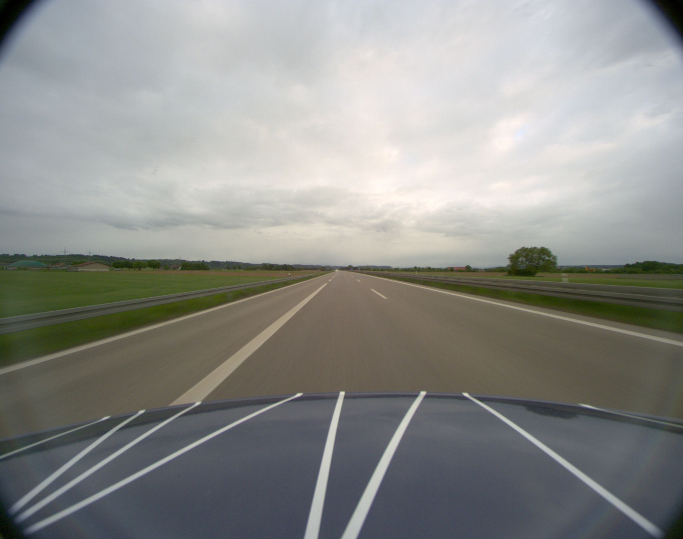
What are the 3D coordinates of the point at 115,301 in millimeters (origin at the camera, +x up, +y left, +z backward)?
(-1963, 15296, -16165)

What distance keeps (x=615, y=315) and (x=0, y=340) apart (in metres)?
14.6

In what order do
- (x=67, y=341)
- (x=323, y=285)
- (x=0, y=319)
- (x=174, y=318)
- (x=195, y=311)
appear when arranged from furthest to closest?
(x=323, y=285) → (x=0, y=319) → (x=195, y=311) → (x=174, y=318) → (x=67, y=341)

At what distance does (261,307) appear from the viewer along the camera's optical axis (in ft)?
36.5

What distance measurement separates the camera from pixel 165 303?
8692 millimetres

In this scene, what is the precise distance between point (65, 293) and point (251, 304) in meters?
24.1

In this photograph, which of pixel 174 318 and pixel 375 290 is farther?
pixel 375 290

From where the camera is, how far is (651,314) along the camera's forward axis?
581cm

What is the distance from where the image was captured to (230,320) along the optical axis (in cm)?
830

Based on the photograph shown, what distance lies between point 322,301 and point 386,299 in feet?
11.0

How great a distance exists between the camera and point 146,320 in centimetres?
811

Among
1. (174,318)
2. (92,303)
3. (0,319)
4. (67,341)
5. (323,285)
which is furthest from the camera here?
(323,285)

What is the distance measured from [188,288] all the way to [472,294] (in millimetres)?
26550

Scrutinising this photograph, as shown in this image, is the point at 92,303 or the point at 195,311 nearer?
the point at 195,311

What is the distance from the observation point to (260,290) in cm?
1808

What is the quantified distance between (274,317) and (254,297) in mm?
7596

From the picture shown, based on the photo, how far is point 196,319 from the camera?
8.77m

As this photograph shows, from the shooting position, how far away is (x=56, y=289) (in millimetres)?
25639

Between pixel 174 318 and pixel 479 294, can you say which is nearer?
pixel 174 318

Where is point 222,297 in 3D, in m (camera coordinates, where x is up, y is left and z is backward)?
(-1.38, 6.72, -13.36)

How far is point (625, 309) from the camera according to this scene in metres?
6.38

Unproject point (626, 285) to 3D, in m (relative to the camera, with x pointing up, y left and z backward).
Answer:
(-1.15, -24.11, -20.37)

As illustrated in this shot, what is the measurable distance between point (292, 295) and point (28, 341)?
11.0 m
